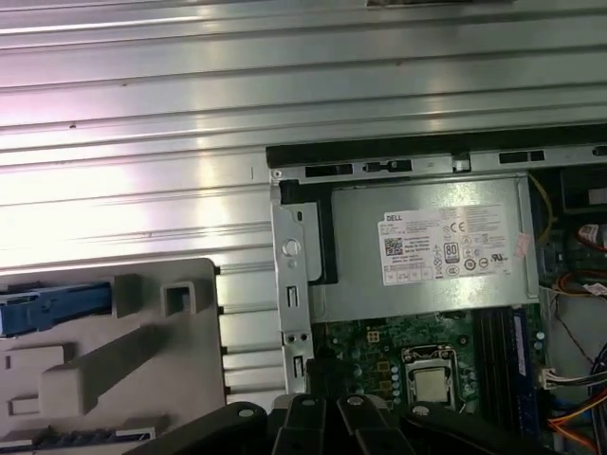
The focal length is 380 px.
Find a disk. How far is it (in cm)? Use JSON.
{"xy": [57, 307], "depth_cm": 25.5}
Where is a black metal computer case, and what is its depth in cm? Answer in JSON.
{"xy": [427, 154], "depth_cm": 21.3}
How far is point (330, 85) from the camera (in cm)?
38.3
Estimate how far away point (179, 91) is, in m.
0.381
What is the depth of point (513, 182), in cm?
22.4
